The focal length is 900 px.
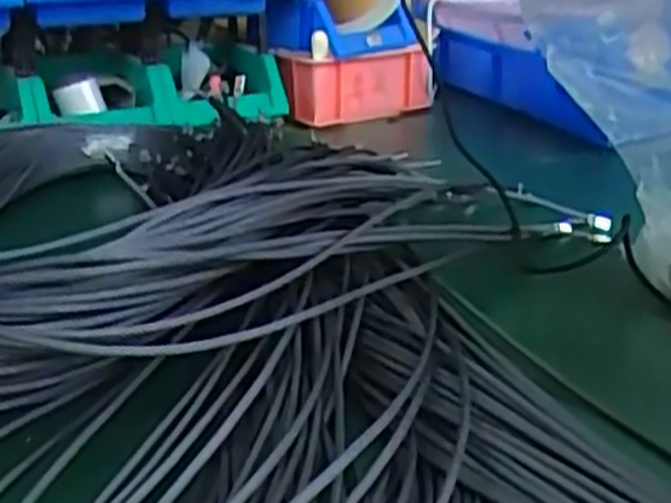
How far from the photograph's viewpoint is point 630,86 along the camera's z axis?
545 millimetres

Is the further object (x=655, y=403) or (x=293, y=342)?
(x=655, y=403)

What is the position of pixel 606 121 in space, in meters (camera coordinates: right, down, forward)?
(0.173, -0.083, 0.570)

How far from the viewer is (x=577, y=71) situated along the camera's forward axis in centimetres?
57.2

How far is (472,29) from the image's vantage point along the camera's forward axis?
41.25 inches

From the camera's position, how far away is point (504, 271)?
1.837 feet

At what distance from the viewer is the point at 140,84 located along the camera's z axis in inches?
38.21

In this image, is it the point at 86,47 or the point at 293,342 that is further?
the point at 86,47

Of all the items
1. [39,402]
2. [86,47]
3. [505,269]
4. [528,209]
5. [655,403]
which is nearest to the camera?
[39,402]

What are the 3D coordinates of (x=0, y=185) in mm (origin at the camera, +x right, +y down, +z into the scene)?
(-275, -54, 742)

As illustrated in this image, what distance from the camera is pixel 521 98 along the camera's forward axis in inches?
41.77

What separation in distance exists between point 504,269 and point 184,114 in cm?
47.8

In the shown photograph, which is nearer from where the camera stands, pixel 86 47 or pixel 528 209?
pixel 528 209

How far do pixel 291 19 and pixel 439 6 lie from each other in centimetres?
20.0

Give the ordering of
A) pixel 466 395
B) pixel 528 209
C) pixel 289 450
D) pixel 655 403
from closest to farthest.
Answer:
pixel 289 450
pixel 466 395
pixel 655 403
pixel 528 209

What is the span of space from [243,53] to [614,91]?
58.5 centimetres

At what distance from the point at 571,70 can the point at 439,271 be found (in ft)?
0.57

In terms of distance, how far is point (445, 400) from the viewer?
399 millimetres

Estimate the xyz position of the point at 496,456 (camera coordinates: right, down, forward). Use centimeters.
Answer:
(6.5, 8.3, 36.7)

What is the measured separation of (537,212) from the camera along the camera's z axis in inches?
25.53

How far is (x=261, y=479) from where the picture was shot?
13.35 inches

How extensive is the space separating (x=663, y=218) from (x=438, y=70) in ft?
1.79

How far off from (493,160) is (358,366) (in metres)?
0.46
